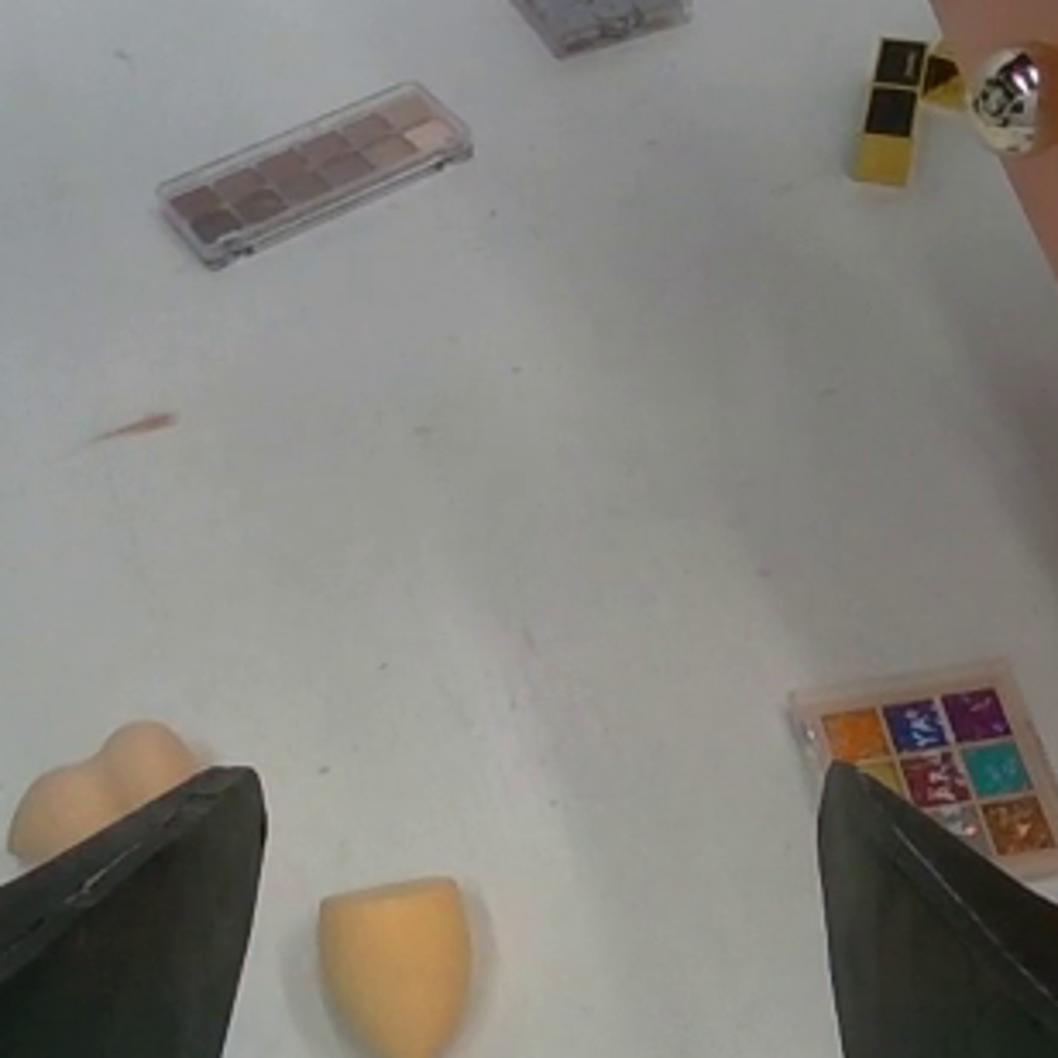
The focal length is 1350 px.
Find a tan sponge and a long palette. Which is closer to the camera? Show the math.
Tan sponge: pixel (97, 791), depth ≈ 37.9 cm
Long palette: pixel (314, 173), depth ≈ 58.4 cm
Comparison: 37.9 < 58.4
Closer to the camera: tan sponge
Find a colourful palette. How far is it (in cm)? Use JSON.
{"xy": [946, 764], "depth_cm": 40.7}
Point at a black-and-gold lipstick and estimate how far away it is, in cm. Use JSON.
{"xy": [894, 111], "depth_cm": 56.2}
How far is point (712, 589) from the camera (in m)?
0.452
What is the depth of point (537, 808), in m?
0.408
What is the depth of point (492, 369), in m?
0.515
